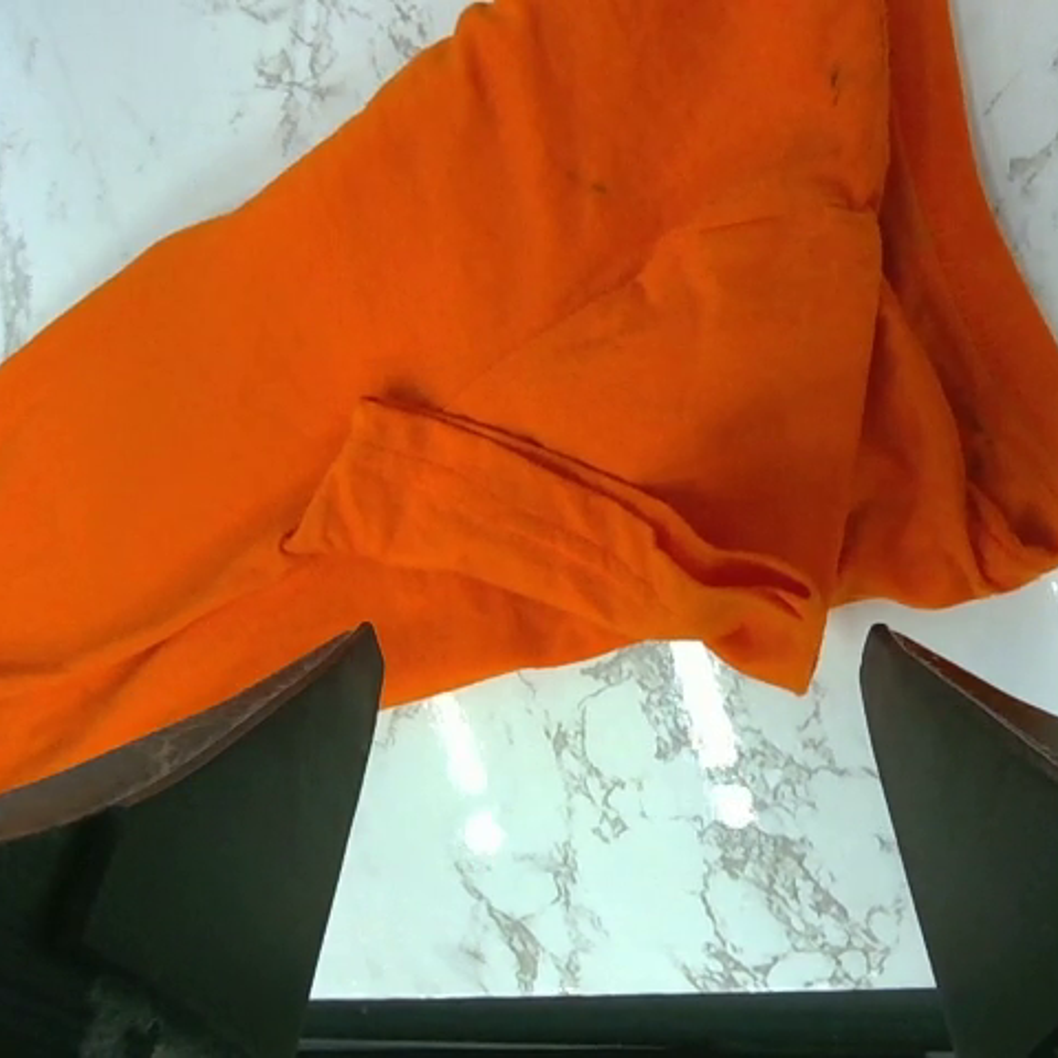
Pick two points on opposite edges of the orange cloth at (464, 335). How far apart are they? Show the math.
Physical size ≈ 17.8 cm
Edges: (424, 54), (512, 669)
Size in pixels = √((512 - 424)² + (669 - 54)²) = 621 px
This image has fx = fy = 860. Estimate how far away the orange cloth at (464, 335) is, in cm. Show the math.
Depth = focal length × physical size / size in pixels = 860 × 17.8 / 621 = 24.7 cm
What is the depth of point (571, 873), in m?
0.287
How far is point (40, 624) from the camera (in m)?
0.350
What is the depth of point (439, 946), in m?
0.314
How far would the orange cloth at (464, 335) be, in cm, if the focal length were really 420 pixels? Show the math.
Depth = focal length × physical size / size in pixels = 420 × 17.8 / 621 = 12.0 cm
